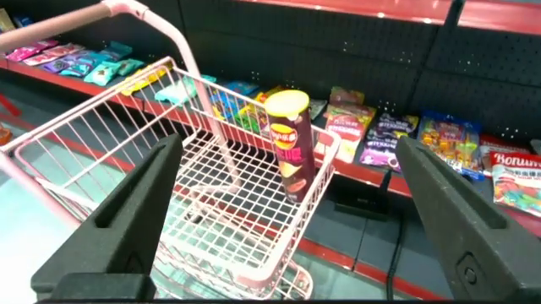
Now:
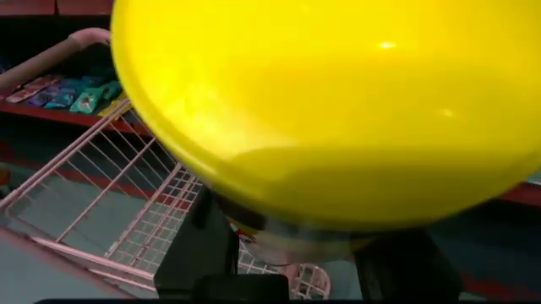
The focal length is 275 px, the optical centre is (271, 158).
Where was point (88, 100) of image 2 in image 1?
[103, 73]
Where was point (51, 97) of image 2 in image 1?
[68, 65]
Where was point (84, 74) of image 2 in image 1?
[103, 49]
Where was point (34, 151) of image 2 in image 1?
[39, 117]
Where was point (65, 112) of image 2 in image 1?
[79, 81]
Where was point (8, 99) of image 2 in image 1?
[24, 61]
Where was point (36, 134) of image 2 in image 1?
[44, 101]
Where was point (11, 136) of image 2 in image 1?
[19, 99]
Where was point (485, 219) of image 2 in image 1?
hidden
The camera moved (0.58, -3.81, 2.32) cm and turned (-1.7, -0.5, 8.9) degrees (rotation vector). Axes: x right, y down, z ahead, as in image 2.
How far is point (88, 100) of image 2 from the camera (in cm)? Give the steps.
Match in image 1: (103, 73)
Lens distortion: small
Corrected for the turn = (103, 73) rotated by (1.7, 0.5, -8.9) degrees = (93, 92)
Parallax in y = 92 - 100 = -8 px, too small to triangulate
Estimated depth ≈ 108.4 cm
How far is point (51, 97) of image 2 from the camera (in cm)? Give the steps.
Match in image 1: (68, 65)
Lens distortion: small
Corrected for the turn = (68, 65) rotated by (1.7, 0.5, -8.9) degrees = (57, 89)
Parallax in y = 89 - 97 = -8 px, too small to triangulate
Estimated depth ≈ 116.8 cm
